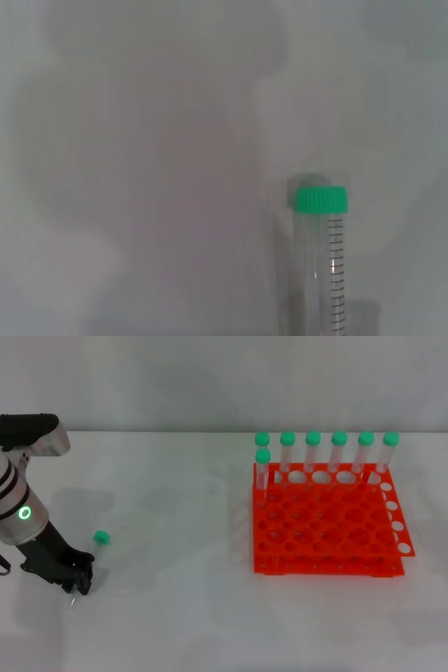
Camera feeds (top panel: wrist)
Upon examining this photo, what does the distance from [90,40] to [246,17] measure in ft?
0.23

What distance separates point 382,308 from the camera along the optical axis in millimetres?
197

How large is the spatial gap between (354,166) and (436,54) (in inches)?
2.65

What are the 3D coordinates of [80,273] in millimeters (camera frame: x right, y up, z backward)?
(-58, -44, -181)

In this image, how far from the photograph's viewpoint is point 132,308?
183 mm

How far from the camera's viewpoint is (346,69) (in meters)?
0.20

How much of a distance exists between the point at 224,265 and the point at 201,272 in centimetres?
1.1

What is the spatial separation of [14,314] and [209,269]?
81 mm

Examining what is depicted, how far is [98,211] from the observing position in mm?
183

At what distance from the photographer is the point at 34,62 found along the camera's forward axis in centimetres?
18.0

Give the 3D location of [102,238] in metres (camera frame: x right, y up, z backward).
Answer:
(-0.050, -0.029, -0.183)

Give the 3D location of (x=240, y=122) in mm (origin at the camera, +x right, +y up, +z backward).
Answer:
(10, 21, -189)

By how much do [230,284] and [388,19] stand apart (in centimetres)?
14.2

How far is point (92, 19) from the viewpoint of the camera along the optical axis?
7.22 inches

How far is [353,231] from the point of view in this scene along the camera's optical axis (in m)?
0.20

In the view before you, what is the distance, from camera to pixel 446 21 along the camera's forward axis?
206 millimetres

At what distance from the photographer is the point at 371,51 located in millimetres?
199

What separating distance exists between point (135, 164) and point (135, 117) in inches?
0.78
